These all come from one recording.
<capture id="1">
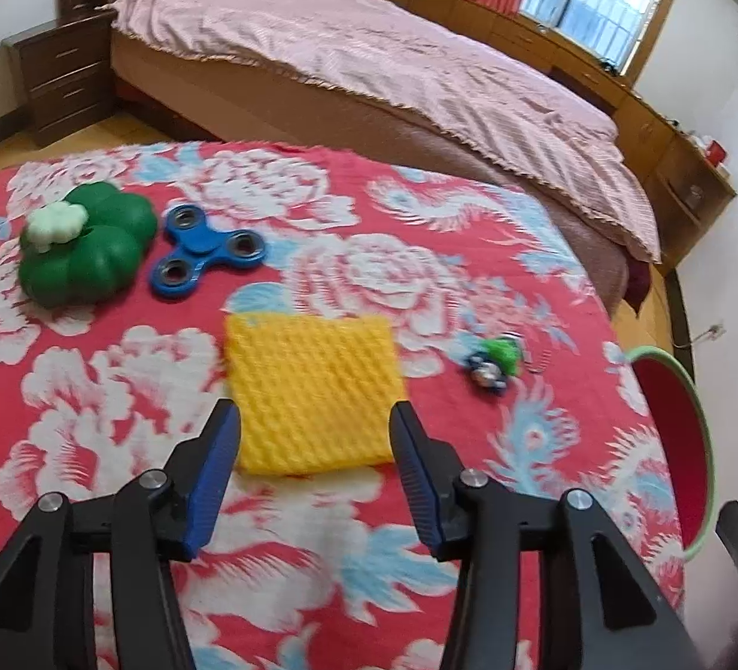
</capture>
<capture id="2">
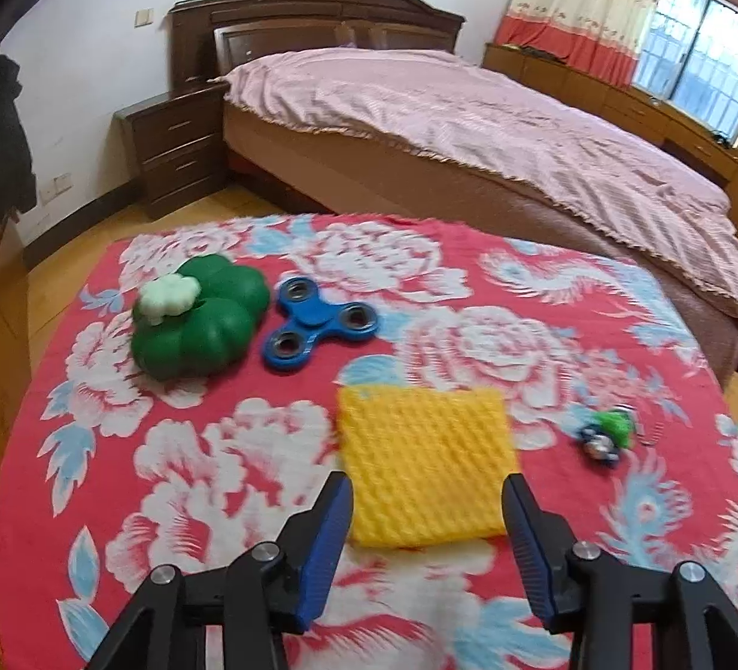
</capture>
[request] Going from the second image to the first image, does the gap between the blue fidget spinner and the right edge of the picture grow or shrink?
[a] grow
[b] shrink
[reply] [a]
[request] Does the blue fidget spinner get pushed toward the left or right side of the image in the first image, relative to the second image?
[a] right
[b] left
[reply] [b]
